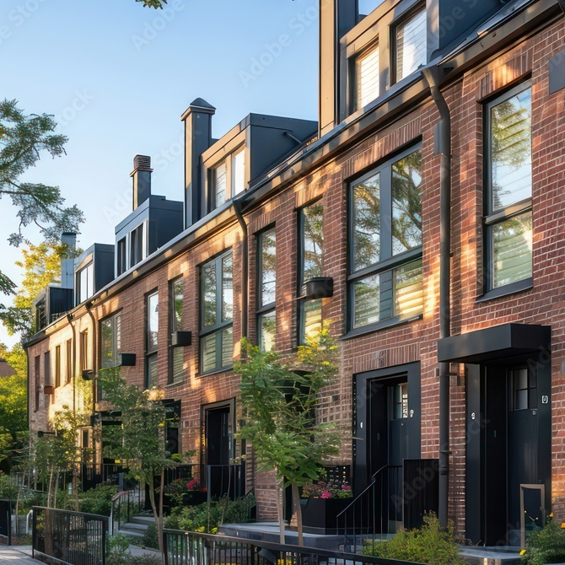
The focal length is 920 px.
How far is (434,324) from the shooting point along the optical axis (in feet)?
40.0

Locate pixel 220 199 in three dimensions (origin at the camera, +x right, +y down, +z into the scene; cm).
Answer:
(-142, -190, 2109)

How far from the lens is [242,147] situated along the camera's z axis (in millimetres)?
19774

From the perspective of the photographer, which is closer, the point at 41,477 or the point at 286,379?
the point at 286,379

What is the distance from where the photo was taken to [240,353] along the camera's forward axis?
1750cm

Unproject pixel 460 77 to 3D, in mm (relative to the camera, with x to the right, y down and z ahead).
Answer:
(2296, -2648, 12120)

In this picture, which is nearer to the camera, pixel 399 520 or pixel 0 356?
pixel 399 520

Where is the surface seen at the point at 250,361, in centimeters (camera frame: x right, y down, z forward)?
(-39, 98, 1137)

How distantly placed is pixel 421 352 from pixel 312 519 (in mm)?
2836

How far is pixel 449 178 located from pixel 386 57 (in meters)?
3.20

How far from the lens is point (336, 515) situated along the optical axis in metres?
12.6

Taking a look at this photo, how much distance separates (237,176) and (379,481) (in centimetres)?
904

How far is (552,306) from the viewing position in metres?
10.2

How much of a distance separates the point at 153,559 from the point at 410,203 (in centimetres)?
640

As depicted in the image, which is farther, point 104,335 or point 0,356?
point 0,356

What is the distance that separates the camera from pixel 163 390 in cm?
2208

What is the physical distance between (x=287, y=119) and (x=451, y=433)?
9589mm

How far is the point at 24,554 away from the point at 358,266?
321 inches

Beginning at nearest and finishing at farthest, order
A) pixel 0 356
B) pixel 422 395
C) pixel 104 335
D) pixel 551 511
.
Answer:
1. pixel 551 511
2. pixel 422 395
3. pixel 104 335
4. pixel 0 356

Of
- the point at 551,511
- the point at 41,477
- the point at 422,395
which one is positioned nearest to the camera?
the point at 551,511

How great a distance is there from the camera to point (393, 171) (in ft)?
44.6

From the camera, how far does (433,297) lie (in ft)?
40.2

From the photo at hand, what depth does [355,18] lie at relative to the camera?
16.4 meters
